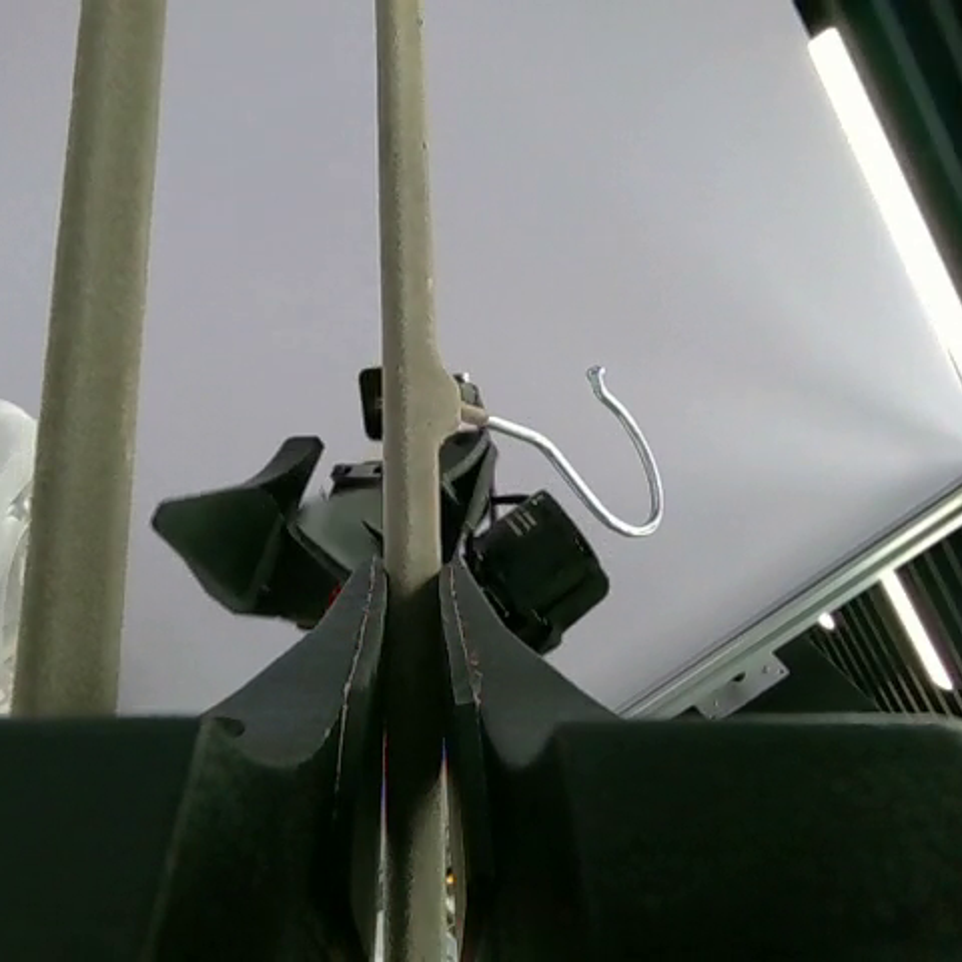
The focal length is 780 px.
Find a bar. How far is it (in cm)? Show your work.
Position in the image: (75, 580)
Edges: (47, 354), (139, 361)
Size in the image = √((139 - 47)² + (361 - 354)²) = 92 px
Actual size ≈ 1.1 cm
Depth = focal length × actual size / size in the image = 780 × 1.1 / 92 = 9.3 cm
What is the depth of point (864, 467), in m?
0.820
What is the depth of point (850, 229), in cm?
77.4
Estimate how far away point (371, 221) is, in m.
0.722
